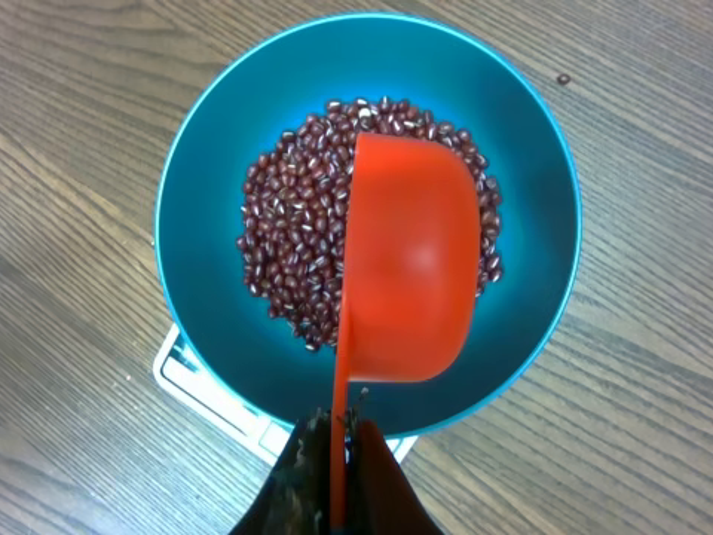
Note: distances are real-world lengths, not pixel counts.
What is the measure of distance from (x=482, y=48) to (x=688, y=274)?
0.601 ft

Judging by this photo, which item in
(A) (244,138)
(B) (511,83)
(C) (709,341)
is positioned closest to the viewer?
(B) (511,83)

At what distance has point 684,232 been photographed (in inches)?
10.51

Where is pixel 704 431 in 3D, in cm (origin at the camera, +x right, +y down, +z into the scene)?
(19.0, 9.0, 26.4)

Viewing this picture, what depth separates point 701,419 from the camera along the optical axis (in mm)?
264

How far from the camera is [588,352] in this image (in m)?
0.272

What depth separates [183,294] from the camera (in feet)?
0.657

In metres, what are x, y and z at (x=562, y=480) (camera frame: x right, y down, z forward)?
(0.116, 0.120, 0.273)

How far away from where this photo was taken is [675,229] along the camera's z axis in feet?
0.877

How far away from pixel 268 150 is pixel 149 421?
0.620 ft

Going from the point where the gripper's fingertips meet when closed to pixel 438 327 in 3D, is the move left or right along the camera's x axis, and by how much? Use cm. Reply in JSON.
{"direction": "right", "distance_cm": 1.9}

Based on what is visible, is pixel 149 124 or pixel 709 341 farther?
pixel 149 124

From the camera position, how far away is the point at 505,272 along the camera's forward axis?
228 millimetres

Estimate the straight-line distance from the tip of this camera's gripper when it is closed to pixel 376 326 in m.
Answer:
0.023

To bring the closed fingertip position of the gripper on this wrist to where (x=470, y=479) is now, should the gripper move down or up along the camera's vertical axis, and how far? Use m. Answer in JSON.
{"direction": "down", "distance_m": 0.088}

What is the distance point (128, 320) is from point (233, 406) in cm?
9.2

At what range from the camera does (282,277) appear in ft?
0.782

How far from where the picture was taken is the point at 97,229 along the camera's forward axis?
0.309 m

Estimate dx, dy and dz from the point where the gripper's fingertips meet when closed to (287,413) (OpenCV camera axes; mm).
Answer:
(-26, 24, 97)

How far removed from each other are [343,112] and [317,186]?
0.131 ft

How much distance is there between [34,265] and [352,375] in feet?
0.984

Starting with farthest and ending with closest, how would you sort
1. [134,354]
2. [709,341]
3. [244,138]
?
[134,354] > [709,341] > [244,138]

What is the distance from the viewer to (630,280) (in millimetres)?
270

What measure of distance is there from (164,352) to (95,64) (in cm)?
19.5

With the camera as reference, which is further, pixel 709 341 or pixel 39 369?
pixel 39 369

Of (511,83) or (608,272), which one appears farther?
(608,272)

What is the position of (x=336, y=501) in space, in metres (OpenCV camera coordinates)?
(-0.003, 0.035, 0.072)
